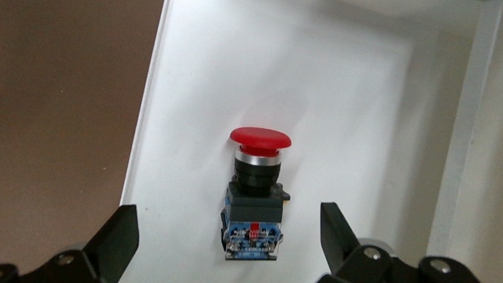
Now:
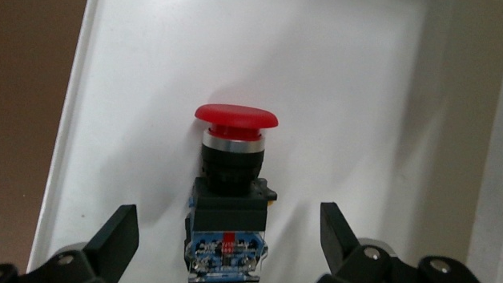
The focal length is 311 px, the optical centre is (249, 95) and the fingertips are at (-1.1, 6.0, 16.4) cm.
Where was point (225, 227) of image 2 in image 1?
[252, 219]
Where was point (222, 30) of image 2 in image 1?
[250, 71]
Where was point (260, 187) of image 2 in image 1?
[278, 190]
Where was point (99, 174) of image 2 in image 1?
[159, 178]
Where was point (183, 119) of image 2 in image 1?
[219, 138]
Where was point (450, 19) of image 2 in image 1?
[432, 55]
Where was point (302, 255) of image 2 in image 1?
[310, 240]
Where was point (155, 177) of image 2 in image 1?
[199, 181]
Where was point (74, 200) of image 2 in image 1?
[141, 197]
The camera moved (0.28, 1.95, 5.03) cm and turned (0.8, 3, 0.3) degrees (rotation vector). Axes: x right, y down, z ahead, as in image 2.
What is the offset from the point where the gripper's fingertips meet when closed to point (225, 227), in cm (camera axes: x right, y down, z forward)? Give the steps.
Same point in image 1: (252, 219)
Lens distortion: small
With the camera's turn undone = (252, 219) rotated by (-0.8, -3, -0.3) degrees = (236, 224)
Parallax in x = 236 - 225 = 11 px
Pixels from centre = 236 - 249 = -13 px
Depth = (focal length * move right - pixels from centre * move ahead) / parallax = (311 * 0.28 - (-13) * 5.03) / 11 = (87.08 - (-65.39)) / 11 = 152.47 / 11 = 13.9 cm
Right of the camera = (x - centre x) * depth / focal length = (225 - 249) * 13.9 / 311 = -1.1 cm
Down from the camera = (y - centre y) * depth / focal length = (227 - 95) * 13.9 / 311 = 5.9 cm
From the fingertips = (right, down, depth) - fingertips = (-1.1, 5.9, 13.9) - (-1.1, 6.0, 16.4) = (0.0, -0.1, -2.5) cm
Would the fingertips close on that exact spot? maybe
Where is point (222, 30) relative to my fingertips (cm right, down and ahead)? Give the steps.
Same point in image 1: (250, 71)
Lens distortion: small
With the camera's turn undone = (250, 71) rotated by (-0.8, -3, -0.3) degrees = (234, 75)
Parallax in y = 75 - 30 = 45 px
Pixels from centre = 75 - 95 = -20 px
Depth = (focal length * move down - pixels from centre * move ahead) / parallax = (311 * 1.95 - (-20) * 5.03) / 45 = (606.45 - (-100.6)) / 45 = 707.05 / 45 = 15.7 cm
Right of the camera = (x - centre x) * depth / focal length = (222 - 249) * 15.7 / 311 = -1.4 cm
Down from the camera = (y - centre y) * depth / focal length = (30 - 95) * 15.7 / 311 = -3.3 cm
From the fingertips = (right, down, depth) - fingertips = (-1.4, -3.3, 15.7) - (-1.1, 6.0, 16.4) = (-0.3, -9.3, -0.7) cm
Would the fingertips close on that exact spot? no
